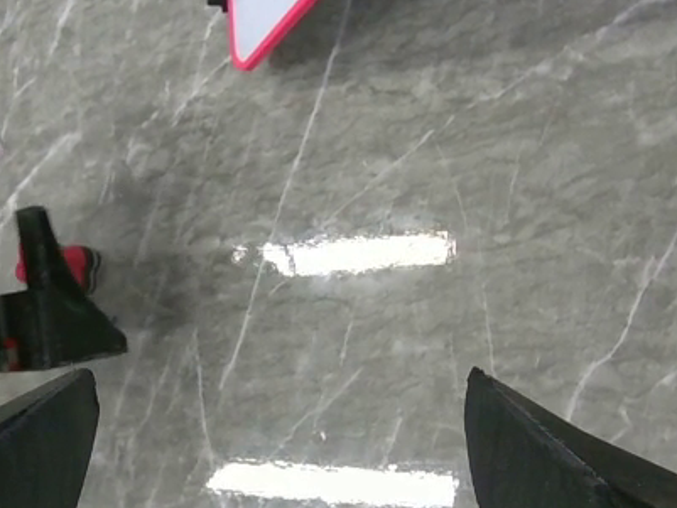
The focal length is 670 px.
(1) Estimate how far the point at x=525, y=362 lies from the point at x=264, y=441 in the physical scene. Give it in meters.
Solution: 0.181 m
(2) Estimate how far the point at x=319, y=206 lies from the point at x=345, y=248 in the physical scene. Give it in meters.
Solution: 0.035 m
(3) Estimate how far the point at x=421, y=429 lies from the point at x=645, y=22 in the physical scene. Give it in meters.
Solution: 0.264 m
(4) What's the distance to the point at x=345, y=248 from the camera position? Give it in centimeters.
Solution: 43.7 cm
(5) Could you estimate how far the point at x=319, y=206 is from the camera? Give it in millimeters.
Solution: 448 mm
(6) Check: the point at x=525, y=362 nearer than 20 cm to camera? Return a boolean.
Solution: false
